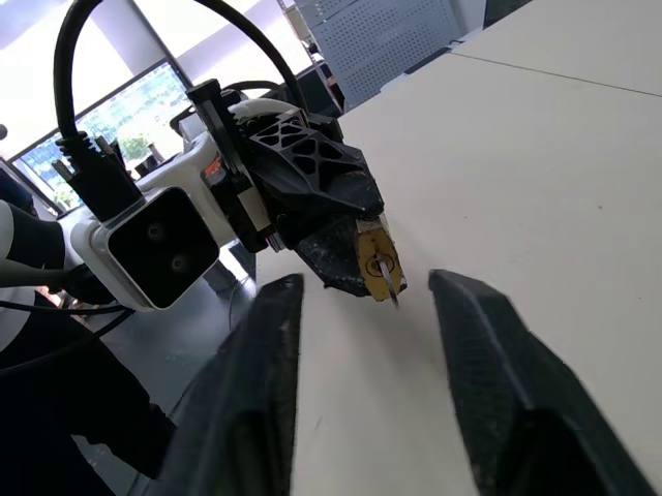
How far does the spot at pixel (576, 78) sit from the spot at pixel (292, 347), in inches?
18.1
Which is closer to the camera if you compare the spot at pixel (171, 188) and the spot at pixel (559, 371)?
spot at pixel (559, 371)
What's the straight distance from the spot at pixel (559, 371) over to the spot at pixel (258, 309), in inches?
2.1
